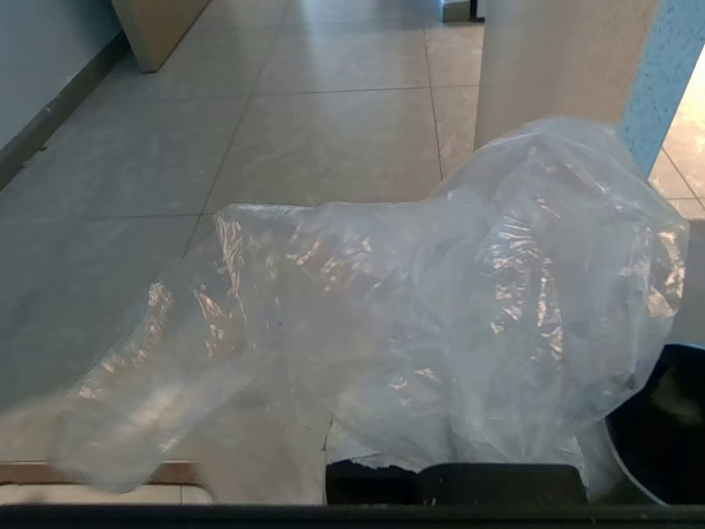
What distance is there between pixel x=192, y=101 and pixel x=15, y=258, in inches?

It's about 30 inches.

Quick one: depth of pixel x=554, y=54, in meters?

Roughly 0.47 meters.

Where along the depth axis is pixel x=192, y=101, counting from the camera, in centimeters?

Pixel x=192, y=101 sits about 165 centimeters away.

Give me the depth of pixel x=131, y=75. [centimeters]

183 centimeters, roughly.

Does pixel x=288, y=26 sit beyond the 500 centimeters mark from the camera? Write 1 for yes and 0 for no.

0

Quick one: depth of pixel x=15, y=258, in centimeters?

It's about 117 centimeters away.

